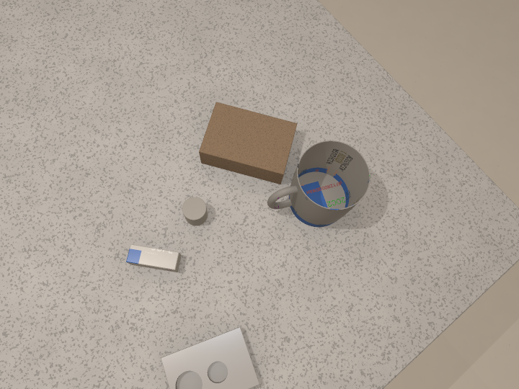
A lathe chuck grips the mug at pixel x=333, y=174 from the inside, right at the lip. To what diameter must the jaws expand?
8.9 cm
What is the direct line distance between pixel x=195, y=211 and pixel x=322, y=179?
19.5 cm
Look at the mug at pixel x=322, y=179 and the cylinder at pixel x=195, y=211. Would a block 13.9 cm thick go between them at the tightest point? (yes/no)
no
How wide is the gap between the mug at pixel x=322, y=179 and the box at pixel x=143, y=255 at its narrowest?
13.3 cm
